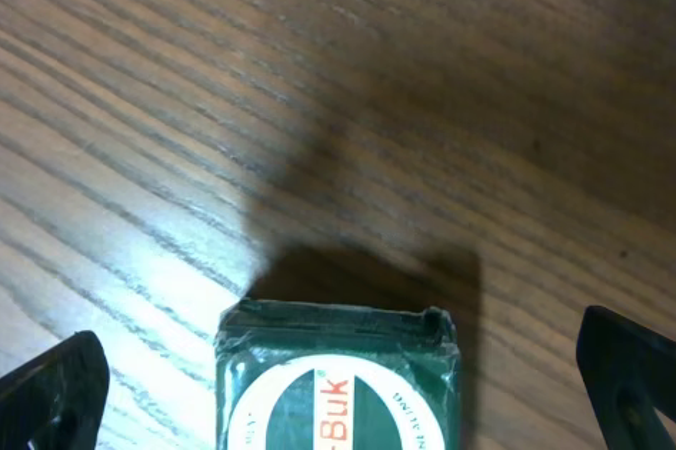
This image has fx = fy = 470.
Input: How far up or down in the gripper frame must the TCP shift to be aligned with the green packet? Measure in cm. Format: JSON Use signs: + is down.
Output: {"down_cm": 1.7}
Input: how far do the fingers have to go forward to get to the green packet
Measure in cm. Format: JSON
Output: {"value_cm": 1.3}
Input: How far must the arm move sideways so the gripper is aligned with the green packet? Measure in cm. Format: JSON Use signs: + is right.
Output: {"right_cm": 0.3}
